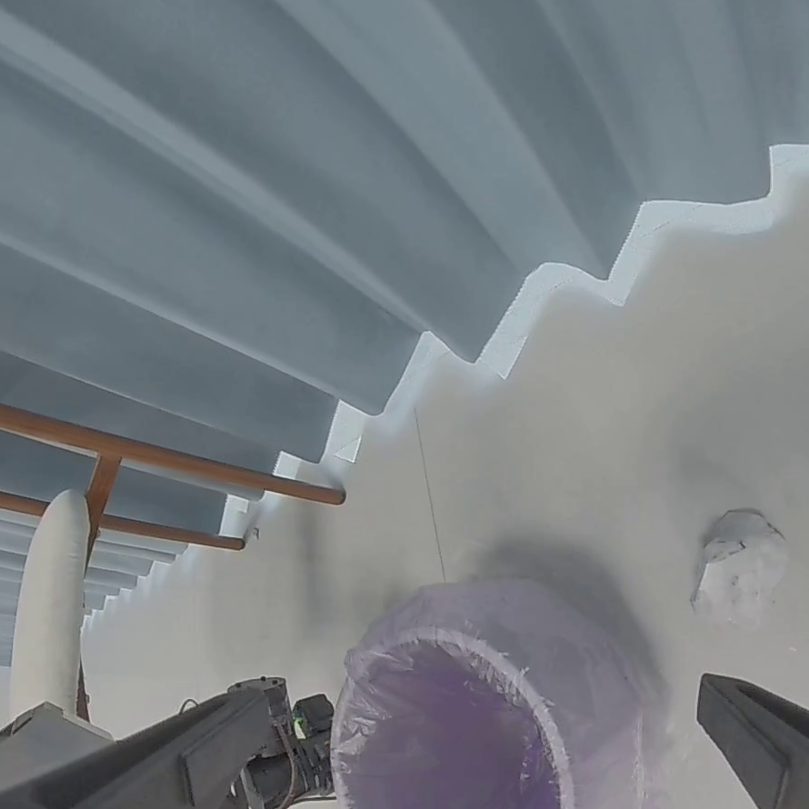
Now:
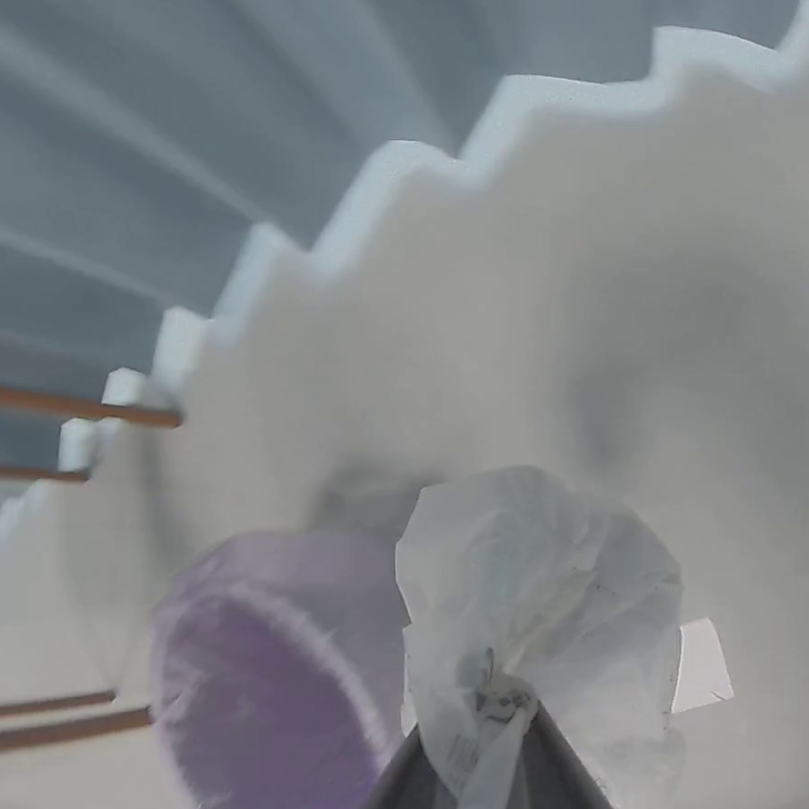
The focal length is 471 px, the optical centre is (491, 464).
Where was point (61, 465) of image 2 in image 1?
[221, 532]
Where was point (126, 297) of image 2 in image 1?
[306, 391]
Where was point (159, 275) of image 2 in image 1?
[338, 375]
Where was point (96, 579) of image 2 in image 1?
[243, 637]
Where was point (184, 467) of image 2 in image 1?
[341, 543]
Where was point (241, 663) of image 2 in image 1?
[416, 709]
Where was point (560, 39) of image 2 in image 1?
[683, 170]
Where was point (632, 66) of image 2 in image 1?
[751, 187]
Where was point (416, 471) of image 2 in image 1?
[570, 552]
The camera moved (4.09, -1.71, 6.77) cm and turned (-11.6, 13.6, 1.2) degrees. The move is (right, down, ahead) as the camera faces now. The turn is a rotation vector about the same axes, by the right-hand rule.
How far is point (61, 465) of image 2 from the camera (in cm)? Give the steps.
Same point in image 1: (221, 532)
Lens distortion: too large to triangulate
Estimated depth ≈ 73.8 cm
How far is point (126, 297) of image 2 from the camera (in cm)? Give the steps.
Same point in image 1: (306, 391)
Lens distortion: too large to triangulate
Estimated depth ≈ 55.2 cm
